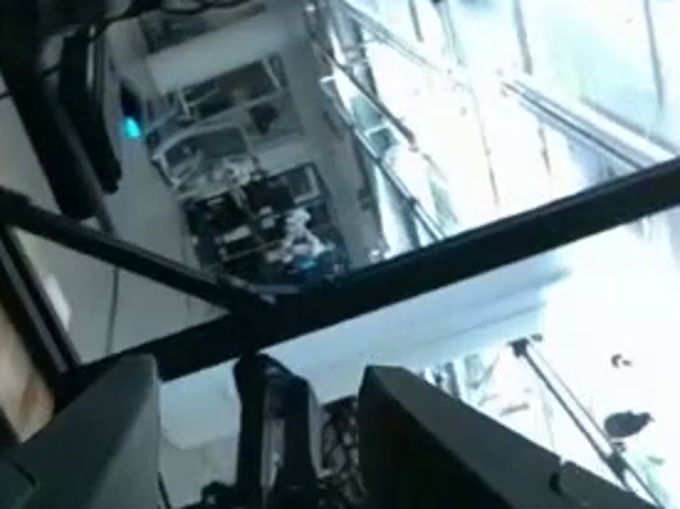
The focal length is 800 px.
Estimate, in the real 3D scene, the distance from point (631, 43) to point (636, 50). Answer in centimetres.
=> I get 5 cm.
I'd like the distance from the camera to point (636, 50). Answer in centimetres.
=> 454 cm, roughly.
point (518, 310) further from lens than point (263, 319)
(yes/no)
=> yes
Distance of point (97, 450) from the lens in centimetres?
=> 7 cm, roughly.
